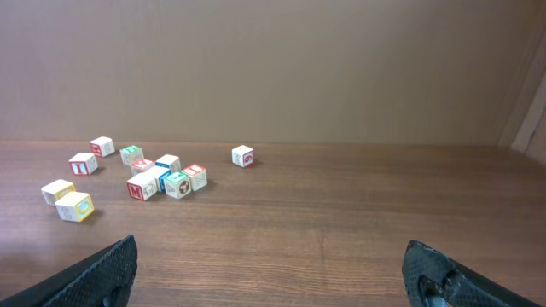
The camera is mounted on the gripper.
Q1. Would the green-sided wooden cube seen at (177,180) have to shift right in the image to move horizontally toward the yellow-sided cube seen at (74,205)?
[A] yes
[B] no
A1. B

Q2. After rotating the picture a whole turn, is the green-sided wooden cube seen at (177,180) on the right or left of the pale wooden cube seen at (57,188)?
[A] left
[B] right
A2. B

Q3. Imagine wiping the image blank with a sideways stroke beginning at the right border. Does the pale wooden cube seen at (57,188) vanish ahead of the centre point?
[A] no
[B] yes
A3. A

